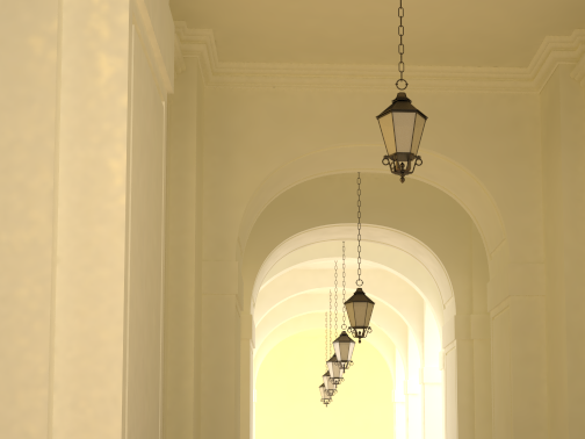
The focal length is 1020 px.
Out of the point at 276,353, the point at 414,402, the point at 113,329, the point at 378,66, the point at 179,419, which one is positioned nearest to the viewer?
the point at 113,329

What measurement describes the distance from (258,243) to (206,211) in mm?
4567

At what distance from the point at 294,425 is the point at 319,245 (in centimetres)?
1728

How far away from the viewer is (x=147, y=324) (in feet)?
17.5

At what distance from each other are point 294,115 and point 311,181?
452cm

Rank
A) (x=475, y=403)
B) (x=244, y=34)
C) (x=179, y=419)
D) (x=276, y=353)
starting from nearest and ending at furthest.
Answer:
(x=179, y=419)
(x=244, y=34)
(x=475, y=403)
(x=276, y=353)

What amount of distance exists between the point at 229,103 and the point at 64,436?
9685 millimetres

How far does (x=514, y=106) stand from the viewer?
1381 cm

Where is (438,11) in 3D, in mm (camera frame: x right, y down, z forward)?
(1700, -2390, 12175)

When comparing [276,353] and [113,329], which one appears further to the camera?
[276,353]

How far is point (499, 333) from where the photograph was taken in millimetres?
13840

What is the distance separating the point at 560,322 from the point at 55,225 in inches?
353

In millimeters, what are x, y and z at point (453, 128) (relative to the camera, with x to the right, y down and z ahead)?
(2146, -1200, 13743)

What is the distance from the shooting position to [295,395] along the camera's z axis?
3922cm

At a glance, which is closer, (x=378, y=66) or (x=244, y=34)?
(x=244, y=34)

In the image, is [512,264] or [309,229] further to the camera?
[309,229]

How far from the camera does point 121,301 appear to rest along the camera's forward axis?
181 inches

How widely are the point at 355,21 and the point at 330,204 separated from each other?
6.02m

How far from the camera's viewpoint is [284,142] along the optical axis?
44.9ft

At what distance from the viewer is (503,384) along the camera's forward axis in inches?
532

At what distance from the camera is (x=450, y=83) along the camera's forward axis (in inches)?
542

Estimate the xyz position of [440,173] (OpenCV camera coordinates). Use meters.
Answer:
(2.08, -0.63, 14.38)

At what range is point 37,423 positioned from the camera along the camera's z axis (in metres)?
4.36
